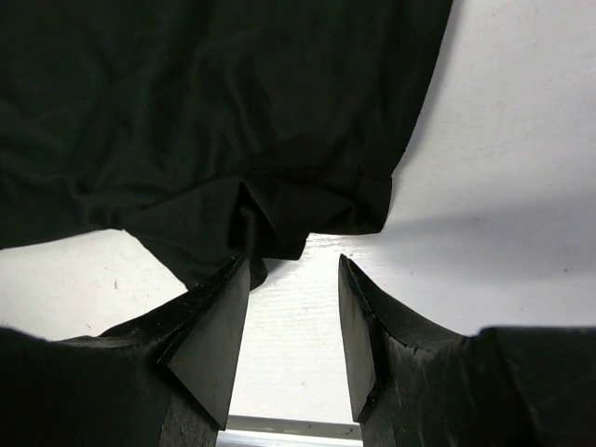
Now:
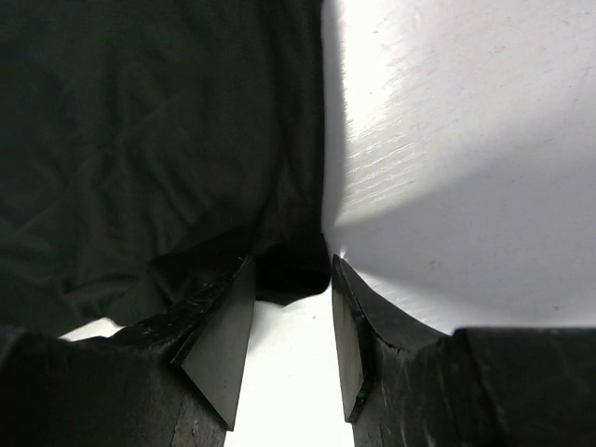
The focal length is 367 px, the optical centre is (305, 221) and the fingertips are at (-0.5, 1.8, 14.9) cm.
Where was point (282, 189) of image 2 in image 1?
[370, 129]
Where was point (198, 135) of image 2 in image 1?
[291, 64]
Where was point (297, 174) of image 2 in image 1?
[390, 117]
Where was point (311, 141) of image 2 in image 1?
[413, 90]
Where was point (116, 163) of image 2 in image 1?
[185, 72]
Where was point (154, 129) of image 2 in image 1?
[242, 47]
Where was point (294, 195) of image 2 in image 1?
[382, 137]
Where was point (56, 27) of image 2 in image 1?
out of view
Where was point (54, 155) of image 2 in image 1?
[108, 49]
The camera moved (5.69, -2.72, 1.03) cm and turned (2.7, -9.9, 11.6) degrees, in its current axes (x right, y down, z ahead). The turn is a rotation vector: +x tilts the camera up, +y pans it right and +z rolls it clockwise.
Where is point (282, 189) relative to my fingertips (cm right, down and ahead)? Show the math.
Match in image 1: (370, 129)
Lens distortion: small
Corrected for the turn = (370, 129) rotated by (-2.7, 9.9, -11.6) degrees = (417, 126)
Parallax in x = 417 - 282 = 135 px
Pixels from centre = 417 - 305 = 112 px
Depth = (focal length · move right - pixels from centre · move ahead) / parallax = (367 · 5.69 - 112 · 1.03) / 135 = (2088.23 - 115.36) / 135 = 1972.87 / 135 = 14.6 cm
Right of the camera = (x - centre x) · depth / focal length = (282 - 305) · 14.6 / 367 = -0.9 cm
Down from the camera = (y - centre y) · depth / focal length = (189 - 221) · 14.6 / 367 = -1.3 cm
From the fingertips = (right, down, depth) - fingertips = (-0.9, -1.3, 14.6) - (-0.5, 1.8, 14.9) = (-0.4, -3.1, -0.3) cm
Is that point where the fingertips would close? no
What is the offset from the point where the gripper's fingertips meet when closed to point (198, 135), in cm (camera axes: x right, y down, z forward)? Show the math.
Match in image 1: (291, 64)
Lens distortion: small
Corrected for the turn = (291, 64) rotated by (-2.7, 9.9, -11.6) degrees = (325, 83)
Parallax in x = 325 - 198 = 127 px
Pixels from centre = 325 - 305 = 20 px
Depth = (focal length · move right - pixels from centre · move ahead) / parallax = (367 · 5.69 - 20 · 1.03) / 127 = (2088.23 - 20.6) / 127 = 2067.63 / 127 = 16.3 cm
Right of the camera = (x - centre x) · depth / focal length = (198 - 305) · 16.3 / 367 = -4.8 cm
Down from the camera = (y - centre y) · depth / focal length = (135 - 221) · 16.3 / 367 = -3.8 cm
From the fingertips = (right, down, depth) - fingertips = (-4.8, -3.8, 16.3) - (-0.5, 1.8, 14.9) = (-4.3, -5.6, 1.4) cm
Is that point where the fingertips would close? no
